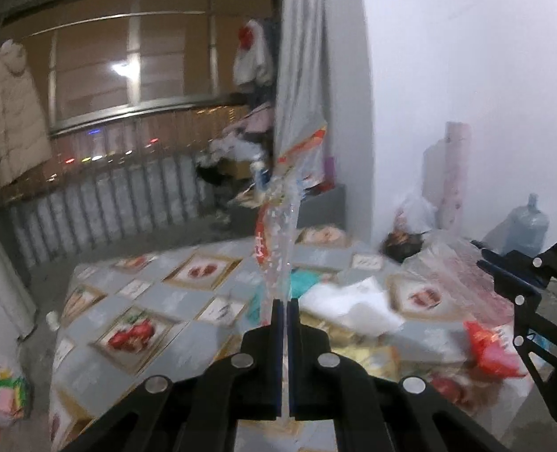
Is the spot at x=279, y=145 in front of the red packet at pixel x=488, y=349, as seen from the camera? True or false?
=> False.
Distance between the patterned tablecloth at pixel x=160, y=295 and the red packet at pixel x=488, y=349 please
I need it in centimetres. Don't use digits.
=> Fifty-two centimetres.
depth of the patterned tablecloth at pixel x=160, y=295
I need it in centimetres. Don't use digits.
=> Forty-six centimetres.
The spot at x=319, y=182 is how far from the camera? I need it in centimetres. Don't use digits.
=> One hundred forty-five centimetres.
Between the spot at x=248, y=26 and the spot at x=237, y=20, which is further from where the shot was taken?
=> The spot at x=237, y=20.
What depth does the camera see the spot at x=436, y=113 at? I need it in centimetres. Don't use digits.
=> One hundred forty-nine centimetres.
